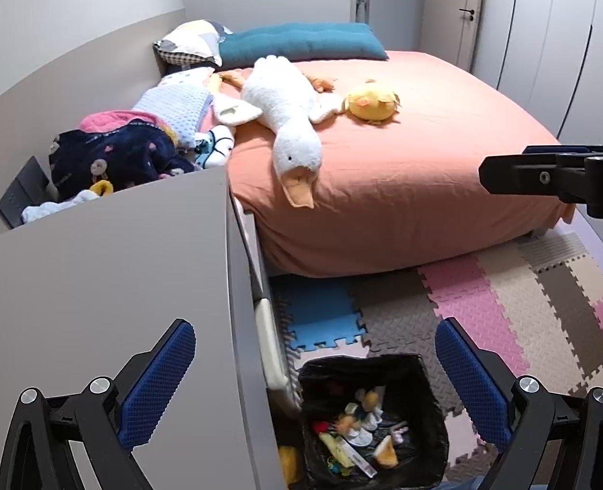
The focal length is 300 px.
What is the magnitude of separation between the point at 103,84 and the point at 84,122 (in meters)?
0.44

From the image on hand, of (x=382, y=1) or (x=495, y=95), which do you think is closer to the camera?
(x=495, y=95)

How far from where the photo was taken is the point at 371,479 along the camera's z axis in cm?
61.2

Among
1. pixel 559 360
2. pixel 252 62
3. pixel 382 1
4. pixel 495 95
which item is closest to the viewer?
pixel 559 360

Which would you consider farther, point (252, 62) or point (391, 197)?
point (252, 62)

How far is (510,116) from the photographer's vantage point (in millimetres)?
1058

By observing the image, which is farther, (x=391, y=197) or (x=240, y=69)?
(x=240, y=69)

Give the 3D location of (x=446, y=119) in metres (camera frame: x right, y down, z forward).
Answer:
(0.575, -0.508, 1.012)

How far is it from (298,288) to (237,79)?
41.24 inches

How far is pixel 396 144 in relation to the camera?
2.929 feet

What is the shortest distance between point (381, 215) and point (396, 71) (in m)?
1.09

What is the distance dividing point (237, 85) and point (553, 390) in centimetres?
190.5

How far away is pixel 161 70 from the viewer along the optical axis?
1368 millimetres

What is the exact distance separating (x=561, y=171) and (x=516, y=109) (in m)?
1.59

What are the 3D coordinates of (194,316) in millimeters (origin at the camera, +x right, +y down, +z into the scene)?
(-89, 58, 229)

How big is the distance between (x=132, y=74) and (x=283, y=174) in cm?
93.6

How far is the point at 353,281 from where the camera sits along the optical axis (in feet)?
3.58

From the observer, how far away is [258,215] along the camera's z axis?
777mm

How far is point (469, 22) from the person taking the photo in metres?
1.70

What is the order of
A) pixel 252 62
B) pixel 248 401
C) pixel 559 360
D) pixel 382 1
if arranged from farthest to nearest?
1. pixel 382 1
2. pixel 252 62
3. pixel 559 360
4. pixel 248 401

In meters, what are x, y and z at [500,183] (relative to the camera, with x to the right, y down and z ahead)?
(0.092, -0.029, 0.114)

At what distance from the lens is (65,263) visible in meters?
0.27

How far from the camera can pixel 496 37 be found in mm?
1552
